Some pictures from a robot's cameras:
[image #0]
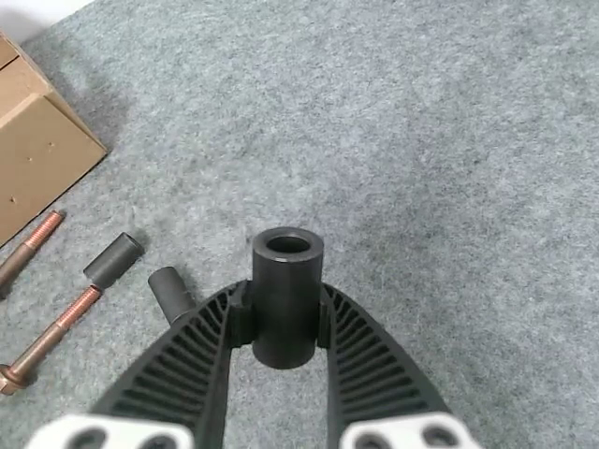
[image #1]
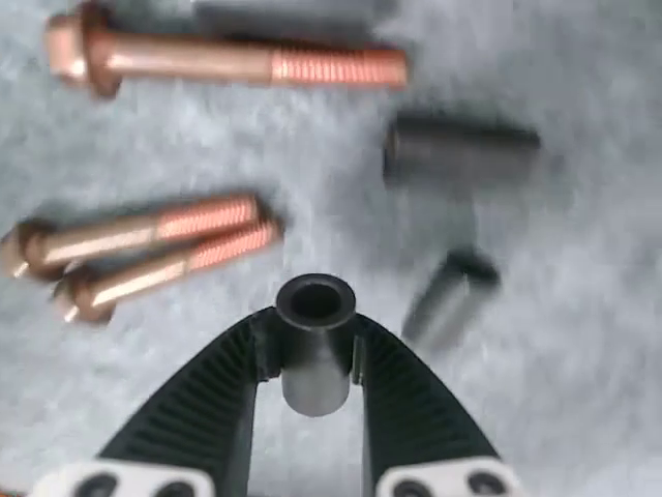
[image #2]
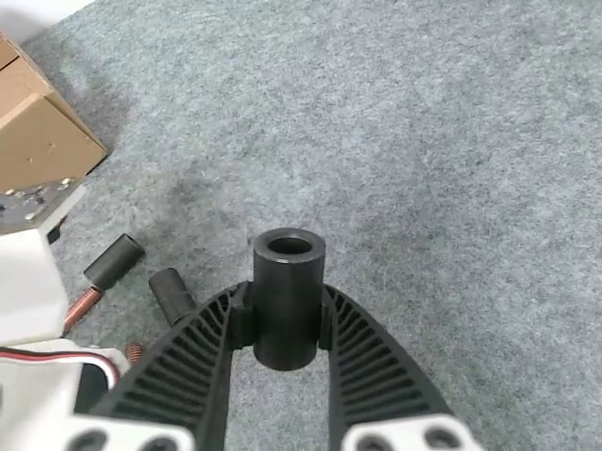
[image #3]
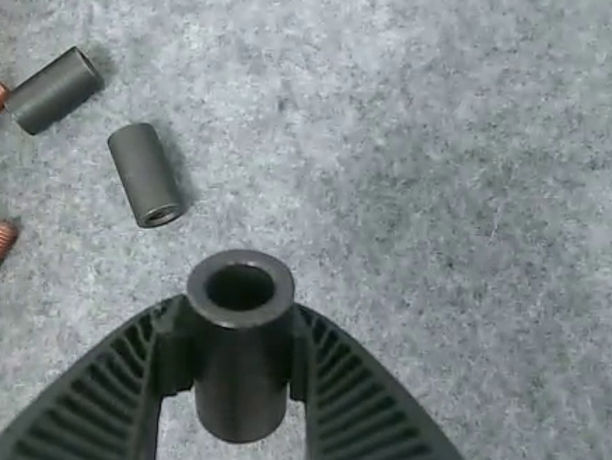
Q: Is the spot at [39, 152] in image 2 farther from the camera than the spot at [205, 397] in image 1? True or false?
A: True.
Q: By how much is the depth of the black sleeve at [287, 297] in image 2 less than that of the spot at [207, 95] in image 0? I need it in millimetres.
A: 211 millimetres.
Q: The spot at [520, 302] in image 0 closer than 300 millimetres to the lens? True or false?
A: True.
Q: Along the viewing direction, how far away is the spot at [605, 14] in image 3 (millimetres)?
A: About 225 millimetres.
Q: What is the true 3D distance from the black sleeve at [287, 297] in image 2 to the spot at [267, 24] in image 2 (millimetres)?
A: About 297 millimetres.
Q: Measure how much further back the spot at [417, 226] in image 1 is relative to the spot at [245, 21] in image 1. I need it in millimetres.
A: About 33 millimetres.
